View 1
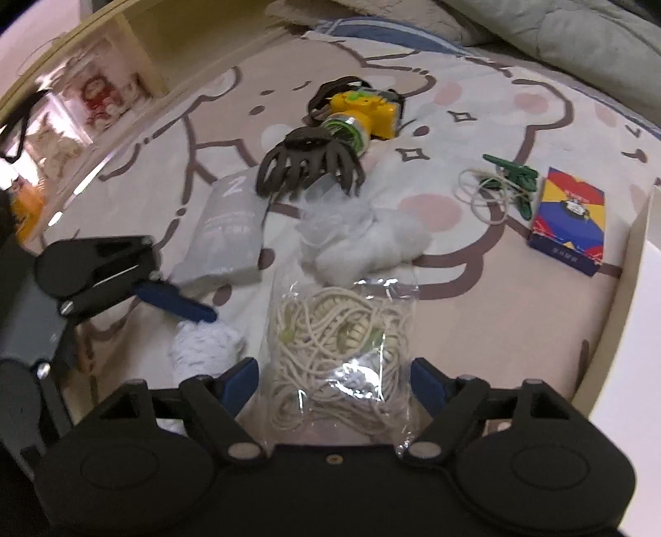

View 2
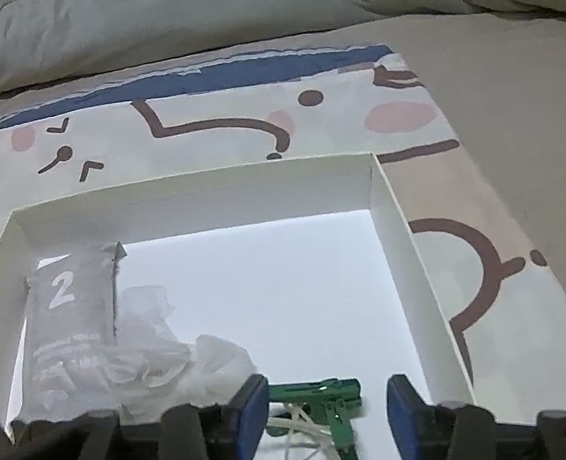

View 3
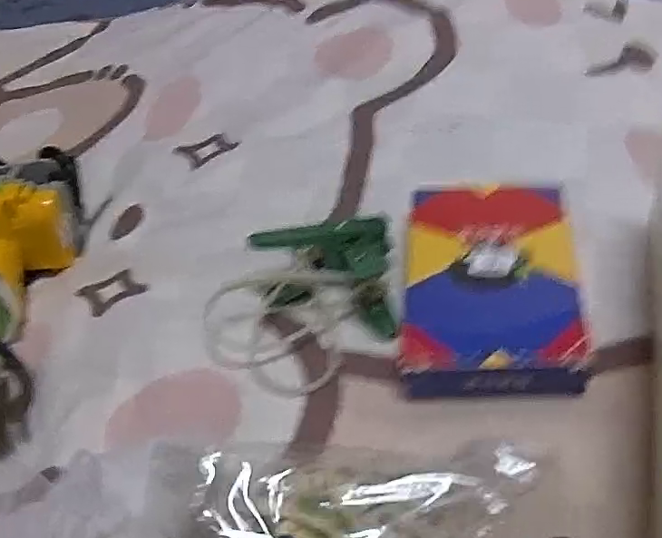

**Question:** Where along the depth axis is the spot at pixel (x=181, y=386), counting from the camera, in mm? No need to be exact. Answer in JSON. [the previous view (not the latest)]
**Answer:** {"value_mm": 224}

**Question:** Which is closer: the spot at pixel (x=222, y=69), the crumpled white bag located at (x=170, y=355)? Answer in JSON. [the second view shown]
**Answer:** {"value": "crumpled white bag located at (x=170, y=355)"}

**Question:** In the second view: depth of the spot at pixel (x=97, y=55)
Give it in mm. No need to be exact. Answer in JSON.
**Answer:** {"value_mm": 574}

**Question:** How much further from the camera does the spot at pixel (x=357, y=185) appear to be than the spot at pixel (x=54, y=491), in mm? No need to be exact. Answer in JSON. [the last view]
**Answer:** {"value_mm": 89}

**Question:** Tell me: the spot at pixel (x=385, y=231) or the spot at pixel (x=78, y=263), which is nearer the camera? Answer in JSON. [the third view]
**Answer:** {"value": "spot at pixel (x=385, y=231)"}

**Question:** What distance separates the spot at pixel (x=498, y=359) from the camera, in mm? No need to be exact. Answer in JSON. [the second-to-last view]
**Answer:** {"value_mm": 230}

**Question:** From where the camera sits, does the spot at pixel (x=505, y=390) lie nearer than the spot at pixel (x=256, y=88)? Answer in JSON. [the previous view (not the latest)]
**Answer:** {"value": true}

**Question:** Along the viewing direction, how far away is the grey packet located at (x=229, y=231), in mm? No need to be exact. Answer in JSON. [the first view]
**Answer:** {"value_mm": 229}

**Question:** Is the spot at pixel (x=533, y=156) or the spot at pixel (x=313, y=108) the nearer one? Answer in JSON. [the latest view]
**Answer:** {"value": "spot at pixel (x=533, y=156)"}

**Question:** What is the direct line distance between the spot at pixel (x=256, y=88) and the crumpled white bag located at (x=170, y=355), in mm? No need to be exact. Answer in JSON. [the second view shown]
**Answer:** {"value_mm": 316}

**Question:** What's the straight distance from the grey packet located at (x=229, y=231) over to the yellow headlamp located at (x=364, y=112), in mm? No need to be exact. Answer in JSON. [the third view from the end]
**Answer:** {"value_mm": 178}

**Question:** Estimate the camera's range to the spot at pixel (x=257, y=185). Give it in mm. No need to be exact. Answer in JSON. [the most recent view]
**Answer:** {"value_mm": 309}

